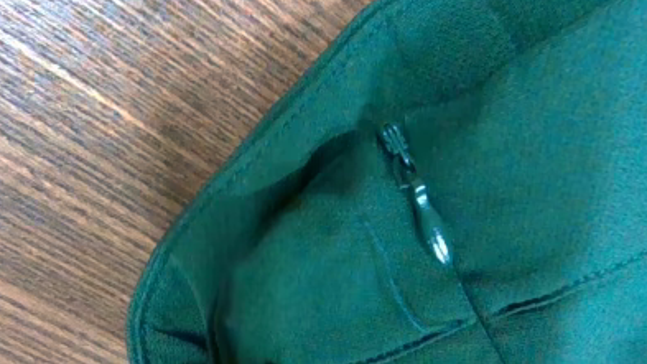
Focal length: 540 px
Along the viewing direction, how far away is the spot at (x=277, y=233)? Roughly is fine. 3 in
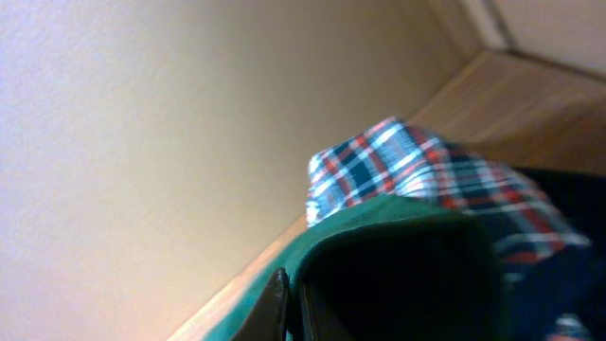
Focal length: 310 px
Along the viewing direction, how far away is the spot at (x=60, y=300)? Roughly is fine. 23 in
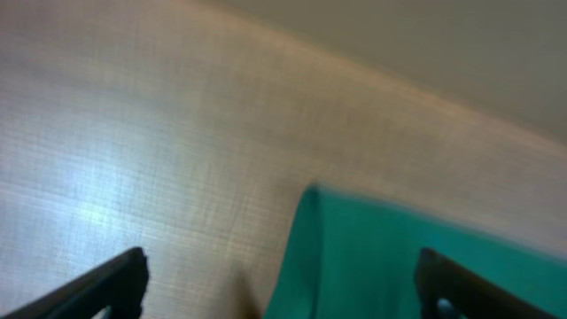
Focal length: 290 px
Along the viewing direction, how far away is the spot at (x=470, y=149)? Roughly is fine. 10 in
